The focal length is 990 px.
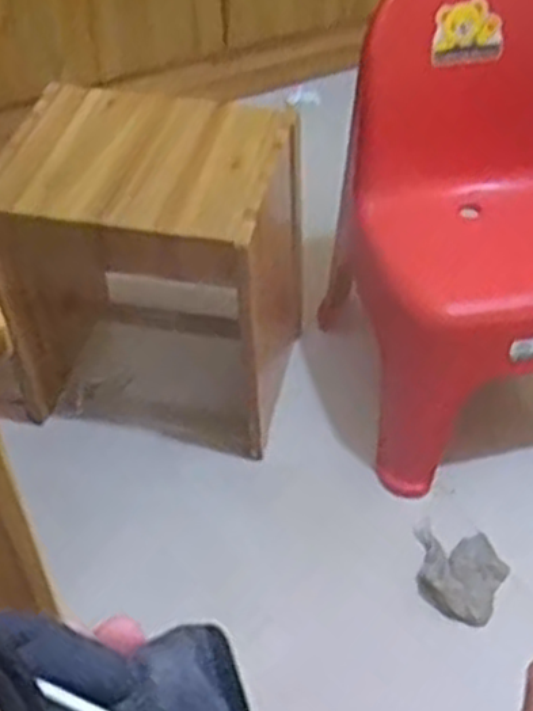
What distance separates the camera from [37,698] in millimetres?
277

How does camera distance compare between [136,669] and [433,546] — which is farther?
[433,546]

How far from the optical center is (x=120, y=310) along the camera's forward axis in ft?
5.150

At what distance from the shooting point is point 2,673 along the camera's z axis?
27.4cm

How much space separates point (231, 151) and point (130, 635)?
0.985m

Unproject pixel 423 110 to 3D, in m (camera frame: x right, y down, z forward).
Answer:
(0.214, -0.332, 1.338)

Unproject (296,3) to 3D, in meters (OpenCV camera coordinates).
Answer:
(0.059, -0.680, 1.926)

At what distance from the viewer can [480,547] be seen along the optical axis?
1274mm

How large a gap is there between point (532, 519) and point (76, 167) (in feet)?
2.506

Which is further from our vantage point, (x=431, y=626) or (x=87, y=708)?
(x=431, y=626)

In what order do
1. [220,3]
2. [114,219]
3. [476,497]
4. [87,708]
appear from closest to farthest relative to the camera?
[87,708] < [114,219] < [476,497] < [220,3]

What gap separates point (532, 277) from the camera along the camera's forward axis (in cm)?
138.5

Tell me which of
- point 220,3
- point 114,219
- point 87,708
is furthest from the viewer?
point 220,3

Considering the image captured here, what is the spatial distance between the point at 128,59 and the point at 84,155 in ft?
2.442

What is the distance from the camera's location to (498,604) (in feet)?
4.036

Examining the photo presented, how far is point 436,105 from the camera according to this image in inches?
52.26

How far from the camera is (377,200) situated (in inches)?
52.27

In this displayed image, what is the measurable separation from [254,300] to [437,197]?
0.360 meters

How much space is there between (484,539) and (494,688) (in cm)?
19.4

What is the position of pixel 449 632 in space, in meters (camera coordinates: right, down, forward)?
(0.228, 0.346, 1.209)

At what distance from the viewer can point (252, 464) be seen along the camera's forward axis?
1394mm

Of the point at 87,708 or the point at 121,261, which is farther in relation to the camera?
the point at 121,261

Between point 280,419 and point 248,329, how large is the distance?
0.210 metres
